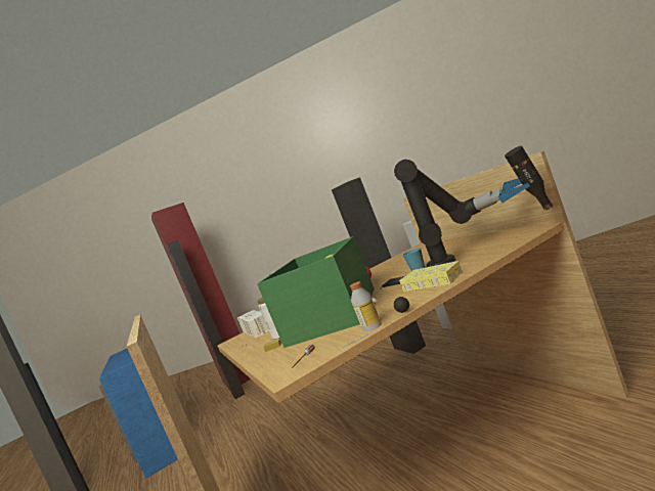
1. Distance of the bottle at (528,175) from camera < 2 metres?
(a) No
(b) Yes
(b) Yes
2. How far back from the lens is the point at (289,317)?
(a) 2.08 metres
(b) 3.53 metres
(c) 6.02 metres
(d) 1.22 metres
(d) 1.22 metres
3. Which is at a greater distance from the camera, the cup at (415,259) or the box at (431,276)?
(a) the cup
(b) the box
(a) the cup
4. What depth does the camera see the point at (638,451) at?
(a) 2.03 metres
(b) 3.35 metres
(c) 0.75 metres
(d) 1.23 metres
(d) 1.23 metres
